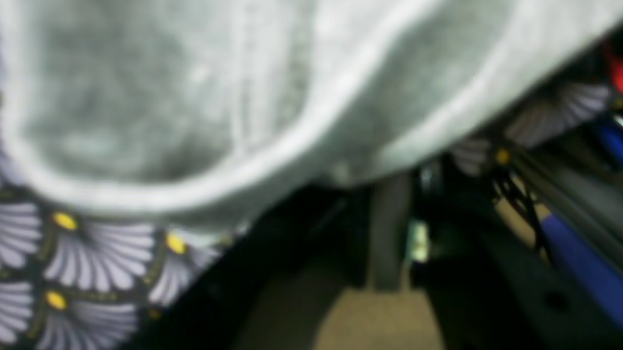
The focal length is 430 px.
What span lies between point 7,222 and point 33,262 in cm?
1.4

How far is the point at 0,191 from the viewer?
0.421 ft

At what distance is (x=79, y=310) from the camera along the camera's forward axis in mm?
144

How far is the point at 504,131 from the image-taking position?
0.122m

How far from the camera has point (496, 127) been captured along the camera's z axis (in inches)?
4.79

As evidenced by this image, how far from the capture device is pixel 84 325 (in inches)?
5.73

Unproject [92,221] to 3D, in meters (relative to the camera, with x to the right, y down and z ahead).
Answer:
(-0.060, 0.013, 0.133)

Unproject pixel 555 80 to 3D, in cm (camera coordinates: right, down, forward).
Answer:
(7.1, -2.8, 11.6)

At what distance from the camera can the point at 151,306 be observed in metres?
0.142

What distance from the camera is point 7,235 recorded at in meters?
0.134

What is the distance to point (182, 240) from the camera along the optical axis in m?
0.135

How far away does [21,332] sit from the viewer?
0.483 feet

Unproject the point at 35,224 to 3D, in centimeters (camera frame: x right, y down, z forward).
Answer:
(-7.5, 1.4, 13.3)
